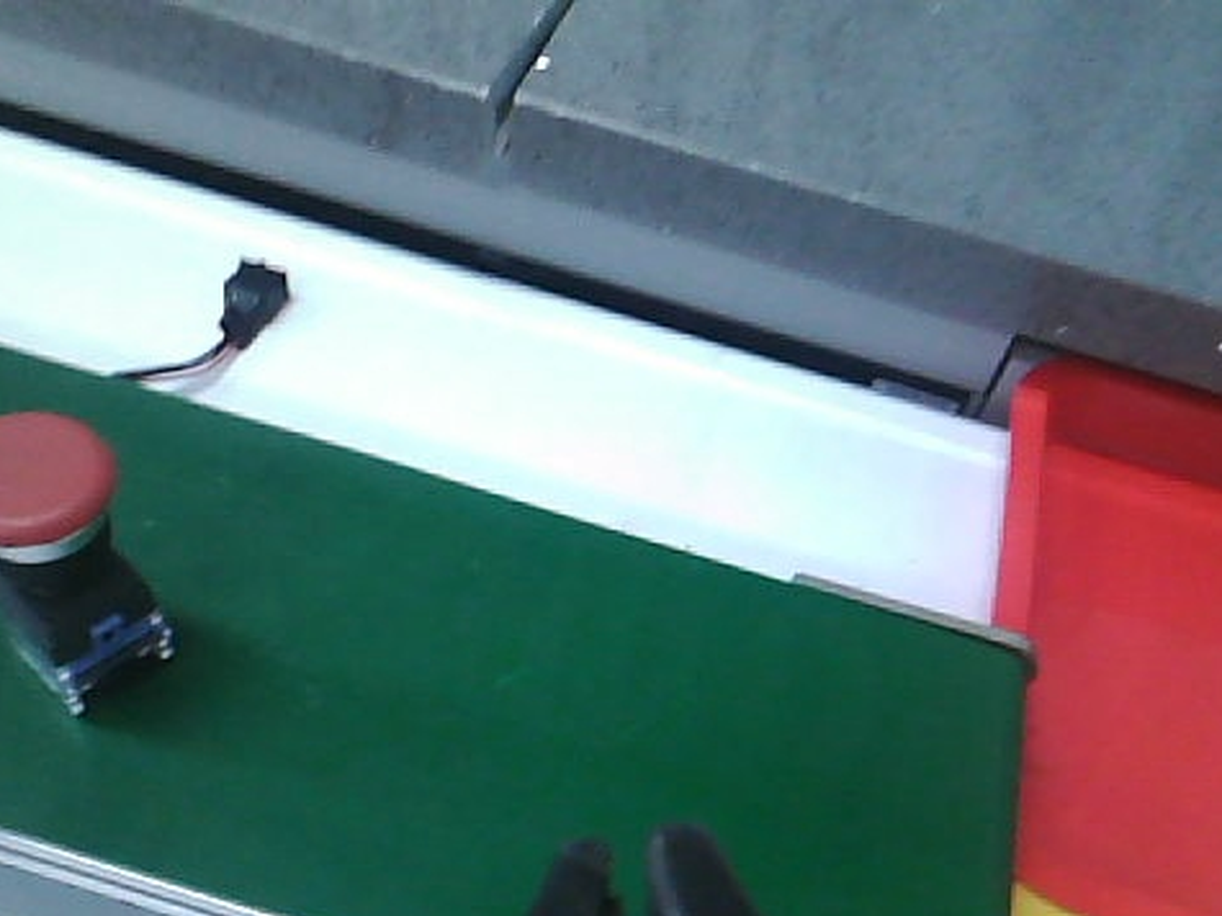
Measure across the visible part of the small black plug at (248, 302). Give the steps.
Actual size ≈ 3.6 cm
Endpoints: (225, 332), (276, 267)
Size in the image = sqrt((276 - 225)^2 + (332 - 267)^2) = 83 px
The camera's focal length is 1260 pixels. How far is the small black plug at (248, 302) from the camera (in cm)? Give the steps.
Distance = focal length * actual size / size in the image = 1260 * 3.6 / 83 = 54.7 cm
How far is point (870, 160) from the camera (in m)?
0.490
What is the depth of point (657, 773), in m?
0.347
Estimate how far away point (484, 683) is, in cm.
35.5
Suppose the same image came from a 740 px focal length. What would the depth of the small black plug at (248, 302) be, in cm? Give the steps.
Distance = focal length * actual size / size in the image = 740 * 3.6 / 83 = 32.1 cm
